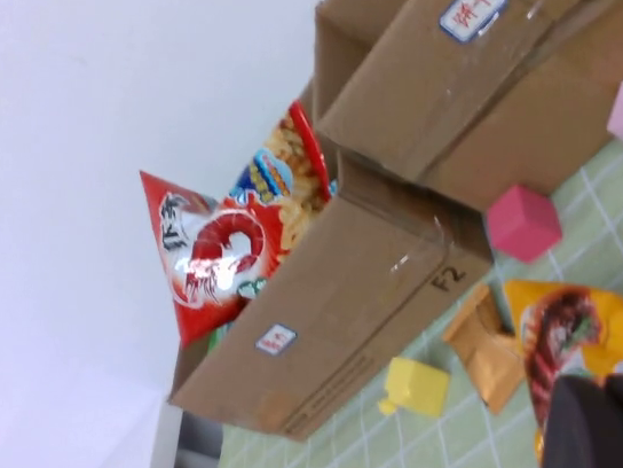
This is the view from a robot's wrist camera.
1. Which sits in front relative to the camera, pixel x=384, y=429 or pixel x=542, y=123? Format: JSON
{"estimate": "pixel x=542, y=123"}
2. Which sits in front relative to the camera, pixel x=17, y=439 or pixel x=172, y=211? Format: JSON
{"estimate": "pixel x=172, y=211"}
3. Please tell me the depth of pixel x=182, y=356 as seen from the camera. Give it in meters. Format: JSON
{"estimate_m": 0.718}
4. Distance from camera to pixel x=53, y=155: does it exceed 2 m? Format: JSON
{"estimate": false}
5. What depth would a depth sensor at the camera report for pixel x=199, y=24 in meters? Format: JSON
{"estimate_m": 0.668}
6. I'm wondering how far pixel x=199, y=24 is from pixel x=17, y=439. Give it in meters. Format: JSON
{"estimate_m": 0.771}
